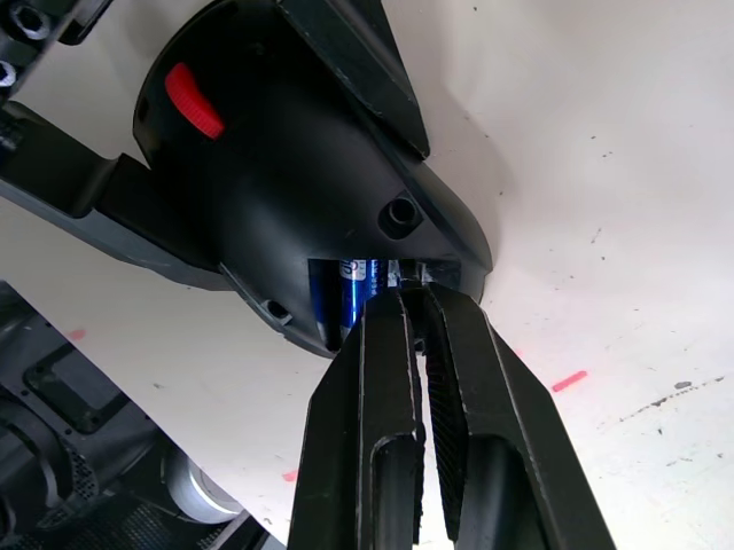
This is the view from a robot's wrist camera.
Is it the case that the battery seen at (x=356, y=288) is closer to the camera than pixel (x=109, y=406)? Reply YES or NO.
YES.
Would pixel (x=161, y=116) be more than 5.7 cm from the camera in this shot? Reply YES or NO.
YES.
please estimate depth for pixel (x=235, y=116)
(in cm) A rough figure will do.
Roughly 11 cm.
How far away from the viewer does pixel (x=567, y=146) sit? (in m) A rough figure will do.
Roughly 0.12 m.
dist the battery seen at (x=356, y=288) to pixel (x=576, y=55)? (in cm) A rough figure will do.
Roughly 8 cm.
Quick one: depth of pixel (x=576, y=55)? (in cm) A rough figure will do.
Roughly 11 cm.
